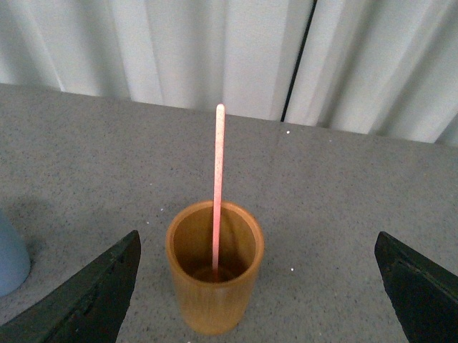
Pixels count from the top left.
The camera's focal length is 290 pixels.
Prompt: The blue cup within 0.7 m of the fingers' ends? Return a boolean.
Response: True

